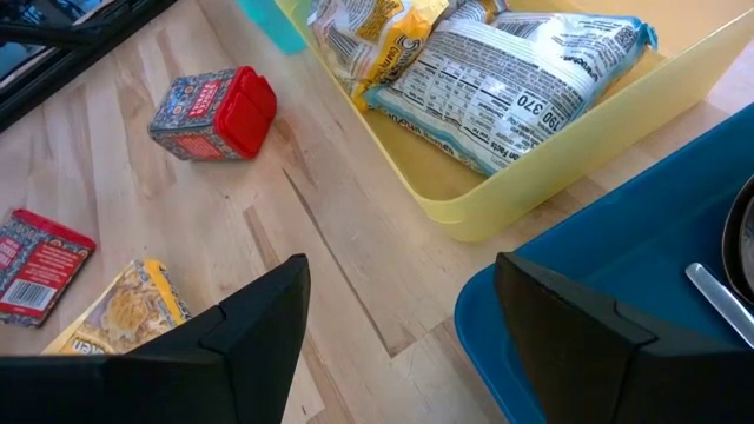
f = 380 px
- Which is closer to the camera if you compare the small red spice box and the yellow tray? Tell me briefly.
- That would be the yellow tray.
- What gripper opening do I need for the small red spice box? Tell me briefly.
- About 9.8 centimetres across.
